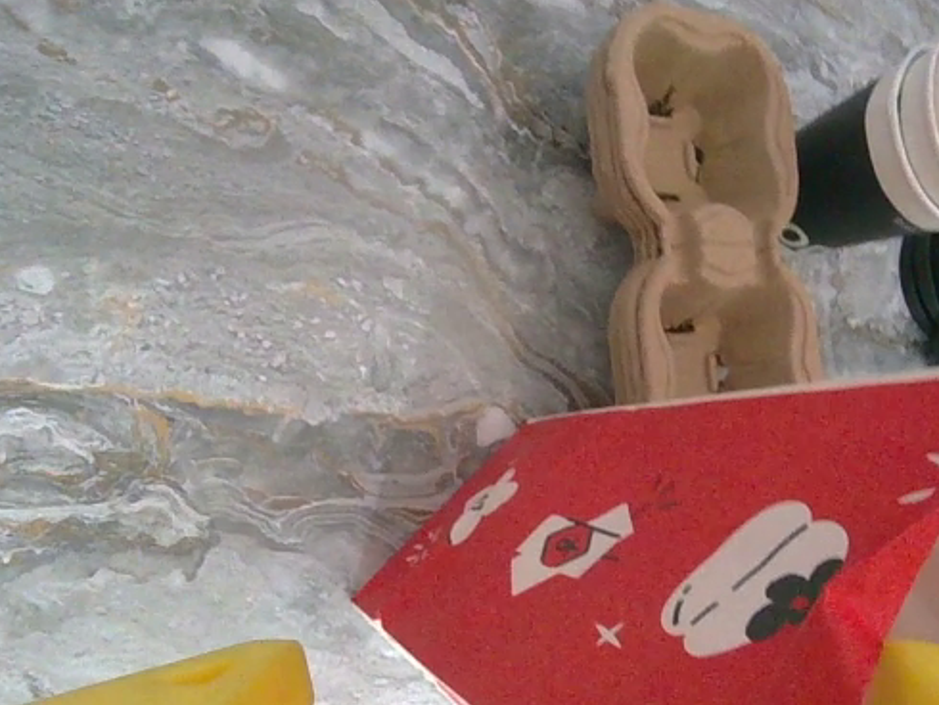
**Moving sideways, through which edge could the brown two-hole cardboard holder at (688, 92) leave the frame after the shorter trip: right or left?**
Right.

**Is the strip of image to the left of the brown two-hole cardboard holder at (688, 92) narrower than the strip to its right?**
No.

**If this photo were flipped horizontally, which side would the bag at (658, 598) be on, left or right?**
Left.

